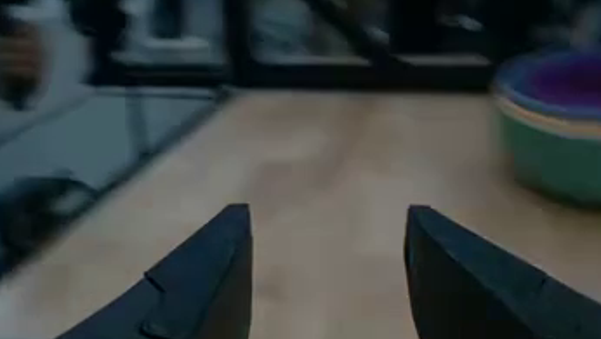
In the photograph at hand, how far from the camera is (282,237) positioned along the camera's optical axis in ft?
1.456

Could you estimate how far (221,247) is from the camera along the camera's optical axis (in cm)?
8.5

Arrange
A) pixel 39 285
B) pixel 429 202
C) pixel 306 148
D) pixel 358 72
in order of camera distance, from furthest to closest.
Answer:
pixel 358 72 → pixel 306 148 → pixel 429 202 → pixel 39 285

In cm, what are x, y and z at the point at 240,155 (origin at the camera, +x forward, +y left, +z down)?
(59.5, 6.4, -1.5)

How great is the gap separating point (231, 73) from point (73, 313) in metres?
0.490

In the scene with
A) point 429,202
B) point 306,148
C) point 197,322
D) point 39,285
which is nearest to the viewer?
point 197,322

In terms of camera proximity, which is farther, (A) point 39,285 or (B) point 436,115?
(B) point 436,115

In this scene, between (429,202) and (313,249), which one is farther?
(429,202)

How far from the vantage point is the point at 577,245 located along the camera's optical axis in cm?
41.3

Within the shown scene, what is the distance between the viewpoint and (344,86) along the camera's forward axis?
0.779 m

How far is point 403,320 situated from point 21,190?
30.2 centimetres

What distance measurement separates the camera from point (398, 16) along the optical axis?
3.440ft

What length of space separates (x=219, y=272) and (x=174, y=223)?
409 millimetres

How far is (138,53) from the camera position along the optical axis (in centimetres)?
87.1

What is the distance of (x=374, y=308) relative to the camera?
365 mm

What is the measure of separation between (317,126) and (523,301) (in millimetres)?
594

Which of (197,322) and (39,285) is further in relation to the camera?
(39,285)

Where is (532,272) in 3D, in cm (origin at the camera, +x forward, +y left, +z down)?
(7.7, -3.0, 1.3)

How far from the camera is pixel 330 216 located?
47.0 centimetres

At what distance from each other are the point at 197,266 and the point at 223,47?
2.480ft

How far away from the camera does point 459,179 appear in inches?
20.24

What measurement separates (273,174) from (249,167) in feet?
0.101

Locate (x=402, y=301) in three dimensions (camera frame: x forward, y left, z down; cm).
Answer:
(36.9, -6.4, 8.3)
